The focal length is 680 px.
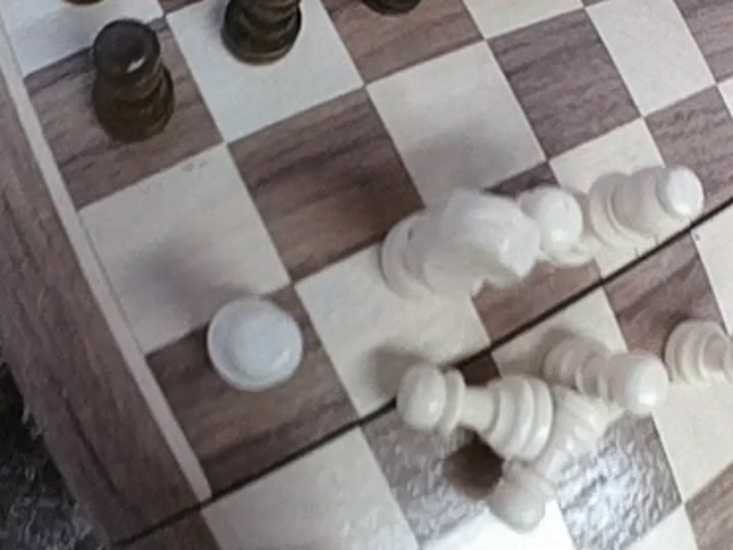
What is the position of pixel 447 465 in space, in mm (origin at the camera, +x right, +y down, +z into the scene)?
(16, 38, 131)

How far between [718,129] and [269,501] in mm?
140

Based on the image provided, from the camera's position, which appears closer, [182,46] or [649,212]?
[649,212]

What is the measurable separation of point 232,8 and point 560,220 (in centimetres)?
7.0

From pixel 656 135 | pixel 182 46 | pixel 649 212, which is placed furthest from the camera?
pixel 656 135

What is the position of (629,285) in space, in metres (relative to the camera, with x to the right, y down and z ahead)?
(0.059, 0.002, 0.145)

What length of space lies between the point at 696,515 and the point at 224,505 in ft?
0.370

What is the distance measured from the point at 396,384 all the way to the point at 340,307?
1.8cm

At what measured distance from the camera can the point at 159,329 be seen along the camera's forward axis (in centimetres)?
11.9

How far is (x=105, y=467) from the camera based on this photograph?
11.4 centimetres

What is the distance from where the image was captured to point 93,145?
0.390 ft

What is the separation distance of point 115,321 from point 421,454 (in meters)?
0.064

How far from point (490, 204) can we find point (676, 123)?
8.6cm

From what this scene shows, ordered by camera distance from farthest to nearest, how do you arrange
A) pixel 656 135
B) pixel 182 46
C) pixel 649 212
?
pixel 656 135 > pixel 182 46 > pixel 649 212

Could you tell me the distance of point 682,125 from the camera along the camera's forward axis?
154 mm

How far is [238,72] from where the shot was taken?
5.01 inches

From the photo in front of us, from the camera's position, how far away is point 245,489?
0.121 m

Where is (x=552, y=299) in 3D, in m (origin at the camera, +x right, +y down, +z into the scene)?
(0.039, 0.005, 0.140)

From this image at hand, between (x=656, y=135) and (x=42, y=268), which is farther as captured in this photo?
(x=656, y=135)

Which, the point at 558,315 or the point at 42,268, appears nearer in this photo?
the point at 42,268

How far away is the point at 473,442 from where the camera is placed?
132mm

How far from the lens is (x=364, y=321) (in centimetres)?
12.9

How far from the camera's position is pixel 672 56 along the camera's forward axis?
0.155 metres
